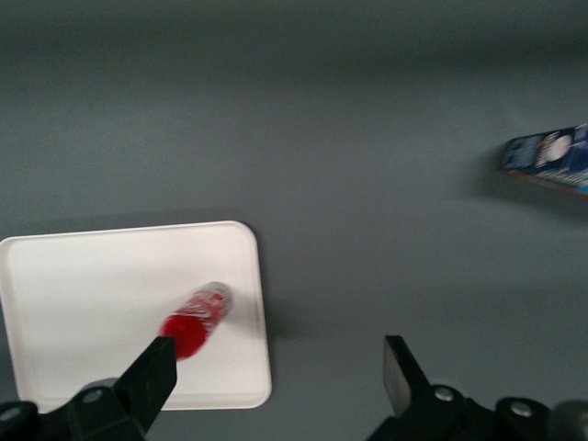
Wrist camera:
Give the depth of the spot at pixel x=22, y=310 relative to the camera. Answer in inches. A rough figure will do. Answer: ~20 inches
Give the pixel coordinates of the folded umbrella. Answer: I'd need a view that shows the folded umbrella, and this one doesn't.
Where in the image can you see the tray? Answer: x=84, y=276
